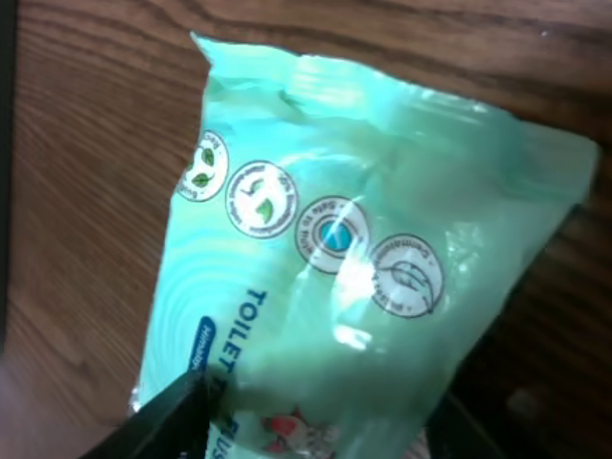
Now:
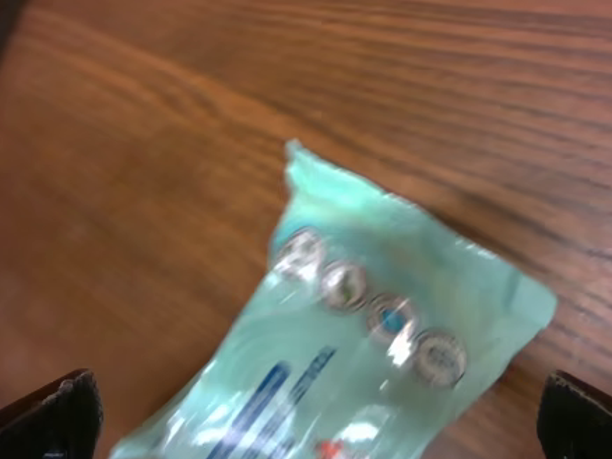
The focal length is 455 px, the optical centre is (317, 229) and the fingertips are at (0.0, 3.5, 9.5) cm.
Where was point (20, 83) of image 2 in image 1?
[38, 38]
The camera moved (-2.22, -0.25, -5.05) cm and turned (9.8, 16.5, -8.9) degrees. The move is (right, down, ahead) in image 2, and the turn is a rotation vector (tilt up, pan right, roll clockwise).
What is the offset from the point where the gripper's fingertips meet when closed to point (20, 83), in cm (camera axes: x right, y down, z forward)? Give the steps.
Same point in image 1: (38, 38)
Lens distortion: small
Corrected for the turn = (38, 38) rotated by (-9.8, -16.5, 8.9) degrees = (-118, 32)
Parallax in x = -118 − 20 = -138 px
Pixels from centre = -118 − 317 = -435 px
Depth = (focal length × move right − pixels from centre × move ahead) / parallax = (455 × (-2.22) − (-435) × (-5.05)) / (-138) = (-1010.1 − 2196.75) / (-138) = -3206.85 / (-138) = 23.2 cm
Right of the camera ≈ -15.3 cm
Down from the camera ≈ -7.6 cm
Offset = (right, down, depth) − fingertips = (-15.3, -7.6, 23.2) − (0.0, 3.5, 9.5) = (-15.3, -11.1, 13.7) cm
If I closed now, would that point be between the fingertips? no
